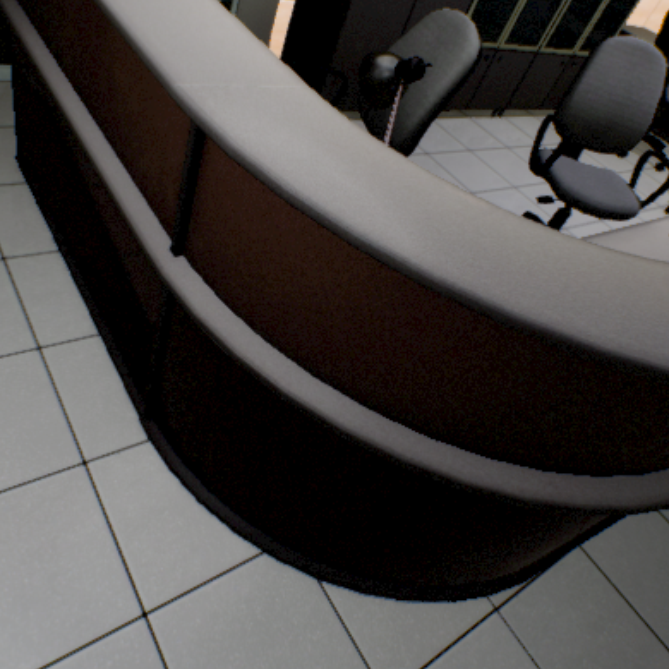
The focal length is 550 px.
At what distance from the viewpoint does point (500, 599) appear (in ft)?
6.22

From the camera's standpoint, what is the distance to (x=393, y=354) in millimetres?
1095

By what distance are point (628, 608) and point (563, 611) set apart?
282 mm

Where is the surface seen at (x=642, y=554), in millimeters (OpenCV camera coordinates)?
(1171, 843, 2239)

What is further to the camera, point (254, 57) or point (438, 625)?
point (438, 625)

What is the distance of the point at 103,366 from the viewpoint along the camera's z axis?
196 centimetres

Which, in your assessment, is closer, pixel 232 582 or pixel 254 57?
pixel 254 57

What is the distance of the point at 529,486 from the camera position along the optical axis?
1223 millimetres

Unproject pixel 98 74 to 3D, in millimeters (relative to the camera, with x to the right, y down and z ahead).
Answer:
(-677, -744, 1499)

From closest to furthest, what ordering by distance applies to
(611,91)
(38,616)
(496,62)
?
(38,616)
(611,91)
(496,62)

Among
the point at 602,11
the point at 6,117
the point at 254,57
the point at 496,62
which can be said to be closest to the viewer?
the point at 254,57

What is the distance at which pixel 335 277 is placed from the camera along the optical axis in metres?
1.05

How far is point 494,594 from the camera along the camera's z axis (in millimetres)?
1903

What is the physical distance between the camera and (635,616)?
6.69 feet

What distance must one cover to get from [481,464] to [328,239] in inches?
23.4

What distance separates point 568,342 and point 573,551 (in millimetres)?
1572

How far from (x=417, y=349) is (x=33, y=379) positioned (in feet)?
4.67

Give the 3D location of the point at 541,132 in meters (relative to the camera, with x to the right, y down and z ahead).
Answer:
(1.13, -1.13, 3.13)

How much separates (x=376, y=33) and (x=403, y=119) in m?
1.80

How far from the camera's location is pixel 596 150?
328 cm

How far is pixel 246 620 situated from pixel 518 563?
0.86 metres

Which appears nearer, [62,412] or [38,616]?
[38,616]

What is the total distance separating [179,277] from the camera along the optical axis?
129 centimetres
